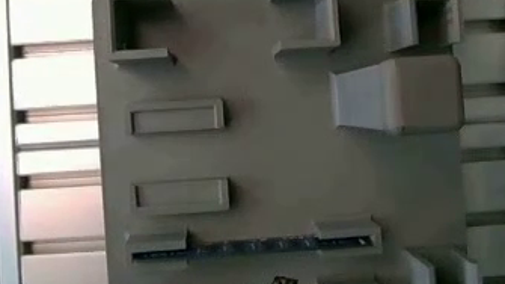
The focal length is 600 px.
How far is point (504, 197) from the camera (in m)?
0.369
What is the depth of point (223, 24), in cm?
36.4
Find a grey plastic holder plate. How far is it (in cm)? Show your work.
Position in the image: (234, 183)
Edge pixels: (101, 161), (457, 137)
Size in pixels = √((457 − 101)² + (161 − 137)²) = 357 px
True size ≈ 21.7 cm
Depth = focal length × true size ÷ size in pixels = 600 × 21.7 ÷ 357 = 36.5 cm
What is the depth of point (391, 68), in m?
0.226
